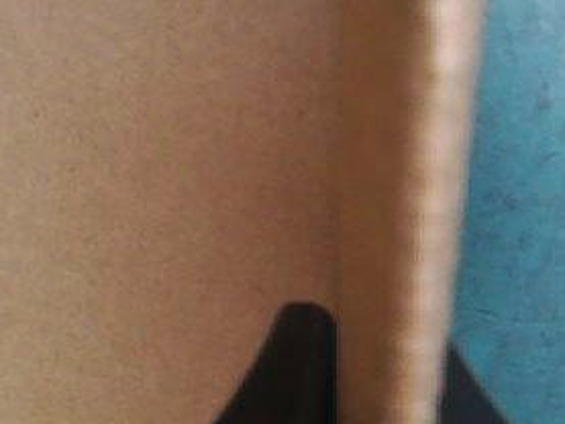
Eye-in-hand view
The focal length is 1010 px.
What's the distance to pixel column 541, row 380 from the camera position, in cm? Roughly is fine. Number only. 20
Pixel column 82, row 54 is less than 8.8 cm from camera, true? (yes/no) No
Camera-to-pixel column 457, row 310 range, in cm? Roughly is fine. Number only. 20
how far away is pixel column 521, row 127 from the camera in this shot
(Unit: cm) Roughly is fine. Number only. 19
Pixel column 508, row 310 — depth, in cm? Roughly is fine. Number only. 20
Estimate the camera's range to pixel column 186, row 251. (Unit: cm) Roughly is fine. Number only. 19
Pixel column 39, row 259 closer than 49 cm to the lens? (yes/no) Yes
